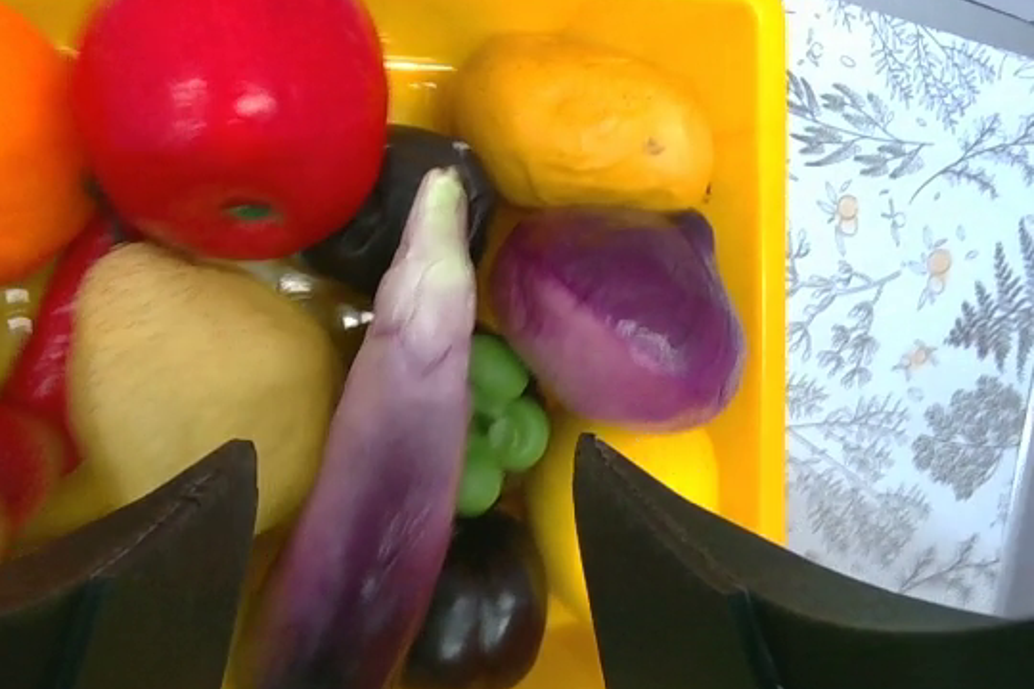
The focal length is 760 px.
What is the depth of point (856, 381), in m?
0.333
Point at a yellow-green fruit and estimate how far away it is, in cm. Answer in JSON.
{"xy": [194, 358], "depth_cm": 19.1}
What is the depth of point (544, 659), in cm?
26.7
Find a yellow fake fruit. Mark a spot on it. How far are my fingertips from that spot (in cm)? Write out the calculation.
Where the fingertips would meet: pixel (414, 455), depth ≈ 14.9 cm
Yellow fake fruit: pixel (571, 121), depth ≈ 22.0 cm
Forward = object depth − fingertip depth = 22.0 − 14.9 = 7.1 cm
Right of the fingertips ≈ 4.5 cm
Down from the fingertips ≈ -8.9 cm
Total distance = √(forward² + right² + down²) = √(7.1² + 4.5² + (-8.9)²) = 12.2 cm
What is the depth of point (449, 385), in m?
0.175
